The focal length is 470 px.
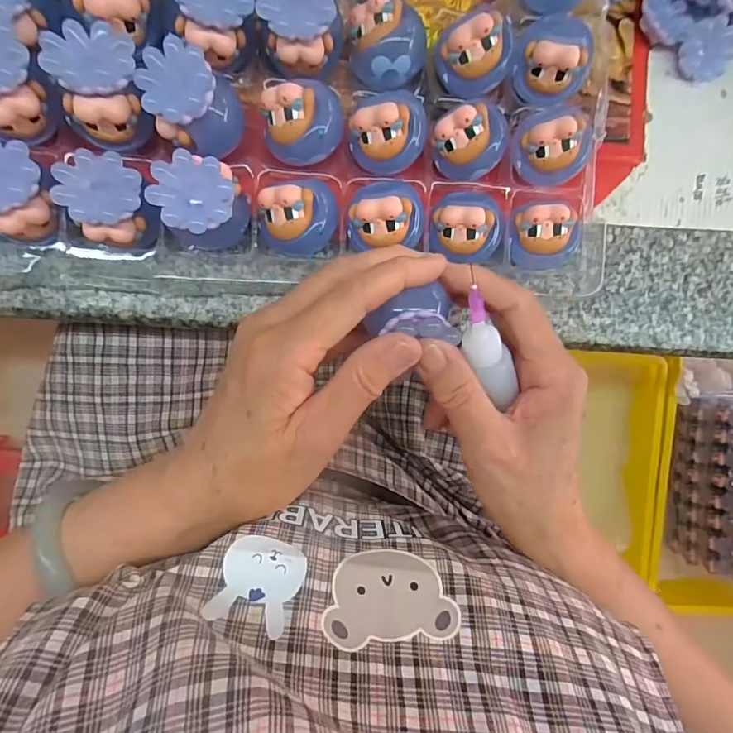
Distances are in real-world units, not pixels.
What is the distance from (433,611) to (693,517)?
1174 millimetres

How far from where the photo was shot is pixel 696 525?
1066mm

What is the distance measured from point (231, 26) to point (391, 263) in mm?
143

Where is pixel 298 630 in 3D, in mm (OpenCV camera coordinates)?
(-25, 95, 168)

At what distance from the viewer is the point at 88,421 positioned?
1.102 feet

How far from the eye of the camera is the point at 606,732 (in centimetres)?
15.5

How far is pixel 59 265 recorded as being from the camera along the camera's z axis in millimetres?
257

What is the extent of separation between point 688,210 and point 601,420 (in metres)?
0.941

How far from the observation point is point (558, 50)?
0.790 feet

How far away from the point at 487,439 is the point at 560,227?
13.2 cm

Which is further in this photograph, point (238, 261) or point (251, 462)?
point (238, 261)

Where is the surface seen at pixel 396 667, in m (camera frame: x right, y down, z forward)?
(0.011, 0.106, 0.164)

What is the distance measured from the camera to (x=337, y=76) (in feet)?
0.886

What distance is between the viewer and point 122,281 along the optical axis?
26.4cm

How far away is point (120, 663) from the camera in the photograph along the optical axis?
5.69 inches

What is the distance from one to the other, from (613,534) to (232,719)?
1.212m

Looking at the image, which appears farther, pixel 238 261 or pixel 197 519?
pixel 238 261

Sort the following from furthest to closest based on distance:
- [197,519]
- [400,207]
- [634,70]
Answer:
[634,70]
[400,207]
[197,519]

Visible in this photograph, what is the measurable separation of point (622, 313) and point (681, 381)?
917 mm

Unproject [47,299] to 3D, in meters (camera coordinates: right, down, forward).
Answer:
(-0.176, -0.037, 0.258)

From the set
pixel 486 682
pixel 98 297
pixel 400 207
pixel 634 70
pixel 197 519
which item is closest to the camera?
pixel 486 682

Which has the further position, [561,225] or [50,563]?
[561,225]

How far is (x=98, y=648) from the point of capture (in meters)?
0.147
